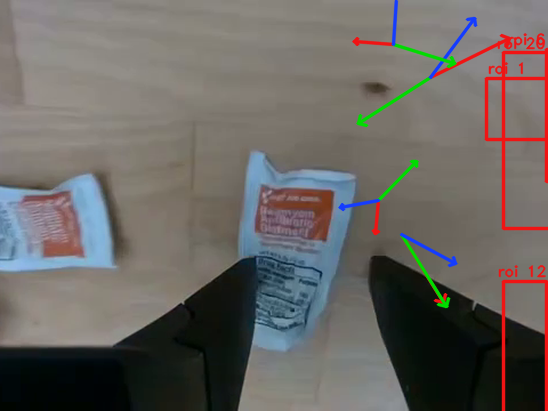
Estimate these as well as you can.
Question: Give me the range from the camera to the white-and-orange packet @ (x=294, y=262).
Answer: The white-and-orange packet @ (x=294, y=262) sits about 10.6 cm away.

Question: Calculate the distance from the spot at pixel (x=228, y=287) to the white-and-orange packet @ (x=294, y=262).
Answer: Somewhere around 2.9 cm.

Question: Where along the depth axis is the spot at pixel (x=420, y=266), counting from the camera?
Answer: That's 10.4 cm.

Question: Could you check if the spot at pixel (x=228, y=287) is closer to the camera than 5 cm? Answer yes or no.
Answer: No.

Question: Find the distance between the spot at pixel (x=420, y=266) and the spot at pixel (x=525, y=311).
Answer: About 3.4 cm apart.

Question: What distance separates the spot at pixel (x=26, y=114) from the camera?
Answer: Roughly 9.8 cm.

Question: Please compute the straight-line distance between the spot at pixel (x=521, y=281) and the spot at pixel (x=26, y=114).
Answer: Somewhere around 14.4 cm.

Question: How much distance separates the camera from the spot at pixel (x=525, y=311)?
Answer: Close to 10.6 cm.

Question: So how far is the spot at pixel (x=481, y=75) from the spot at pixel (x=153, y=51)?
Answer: Best guess: 7.9 cm.

